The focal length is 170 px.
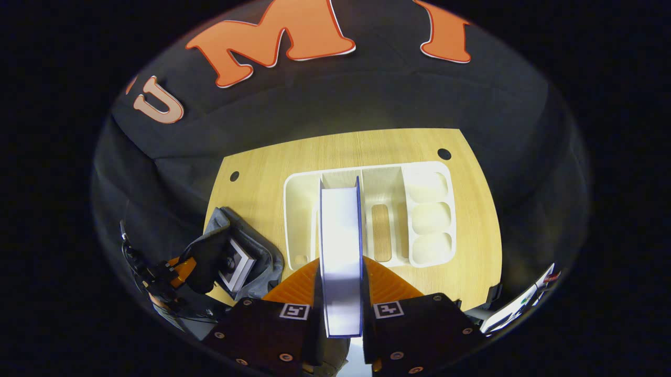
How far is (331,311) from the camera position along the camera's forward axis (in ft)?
0.351

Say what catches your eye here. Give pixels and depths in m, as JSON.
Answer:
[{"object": "table", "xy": [262, 178], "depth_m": 0.618}]

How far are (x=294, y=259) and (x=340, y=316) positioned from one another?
0.278 metres

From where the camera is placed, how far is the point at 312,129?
1.928 feet

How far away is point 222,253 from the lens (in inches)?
16.05

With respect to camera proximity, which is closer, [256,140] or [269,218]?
[269,218]

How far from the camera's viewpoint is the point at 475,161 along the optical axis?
0.464 m

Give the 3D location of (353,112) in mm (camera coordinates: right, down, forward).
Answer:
(53, -300, 494)

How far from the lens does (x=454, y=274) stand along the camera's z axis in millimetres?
340

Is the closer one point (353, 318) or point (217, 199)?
point (353, 318)

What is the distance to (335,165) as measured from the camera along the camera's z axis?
22.51 inches

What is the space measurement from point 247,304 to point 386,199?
45.4 centimetres

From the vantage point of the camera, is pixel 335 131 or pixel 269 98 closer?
pixel 269 98

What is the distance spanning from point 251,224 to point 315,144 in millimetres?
421

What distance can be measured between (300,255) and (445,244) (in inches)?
13.18

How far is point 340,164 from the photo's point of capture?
571mm

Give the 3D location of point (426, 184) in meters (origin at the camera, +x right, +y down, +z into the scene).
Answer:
(0.187, -0.022, 0.316)

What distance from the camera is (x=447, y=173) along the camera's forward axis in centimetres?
29.4
